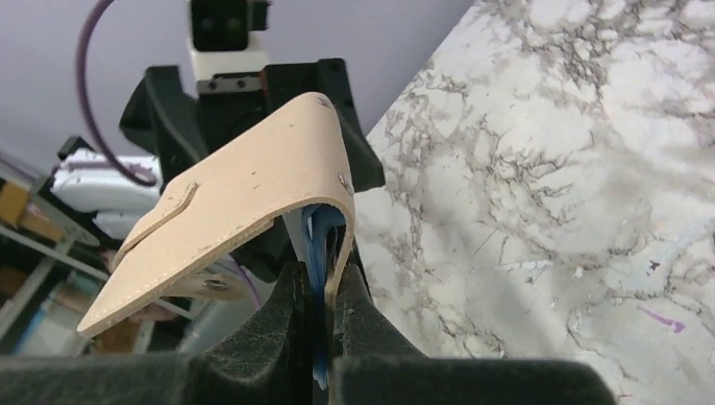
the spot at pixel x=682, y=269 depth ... 10.0 inches
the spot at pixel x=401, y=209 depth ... 21.2 inches
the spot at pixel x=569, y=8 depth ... 18.7 inches
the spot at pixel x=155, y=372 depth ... 1.3 inches
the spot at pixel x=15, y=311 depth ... 81.0 inches
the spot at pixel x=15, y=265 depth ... 89.7 inches
